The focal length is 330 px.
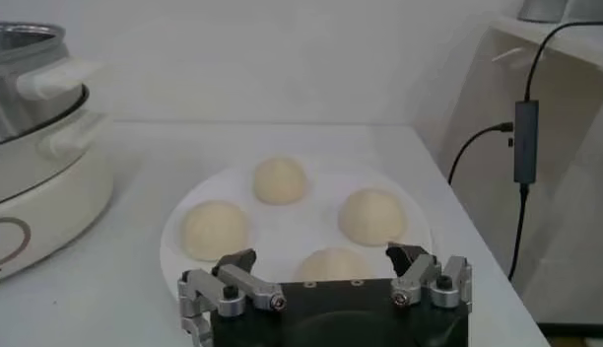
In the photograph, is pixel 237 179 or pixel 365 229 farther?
pixel 237 179

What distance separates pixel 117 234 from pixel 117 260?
5.1 centimetres

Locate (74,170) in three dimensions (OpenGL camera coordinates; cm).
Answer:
(-27.3, 0.4, -39.0)

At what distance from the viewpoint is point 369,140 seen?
25.38 inches

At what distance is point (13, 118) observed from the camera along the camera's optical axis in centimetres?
31.7

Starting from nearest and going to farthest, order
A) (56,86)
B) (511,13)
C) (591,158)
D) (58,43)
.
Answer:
(56,86)
(58,43)
(591,158)
(511,13)

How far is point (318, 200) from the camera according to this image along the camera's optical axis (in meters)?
0.467

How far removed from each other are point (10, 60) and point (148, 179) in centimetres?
24.2

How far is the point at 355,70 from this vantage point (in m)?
0.638

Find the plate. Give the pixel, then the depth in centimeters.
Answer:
[293, 230], 41.6 centimeters

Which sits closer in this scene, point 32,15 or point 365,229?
point 365,229

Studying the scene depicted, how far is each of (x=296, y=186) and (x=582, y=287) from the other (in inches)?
21.00

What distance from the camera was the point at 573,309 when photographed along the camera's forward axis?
1.904ft

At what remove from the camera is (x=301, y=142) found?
24.97 inches

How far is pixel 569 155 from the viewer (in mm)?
467

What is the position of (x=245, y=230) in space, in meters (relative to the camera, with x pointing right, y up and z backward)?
(-0.069, -0.070, -0.404)

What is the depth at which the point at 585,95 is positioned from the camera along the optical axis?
43.0cm

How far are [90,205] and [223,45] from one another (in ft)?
1.204
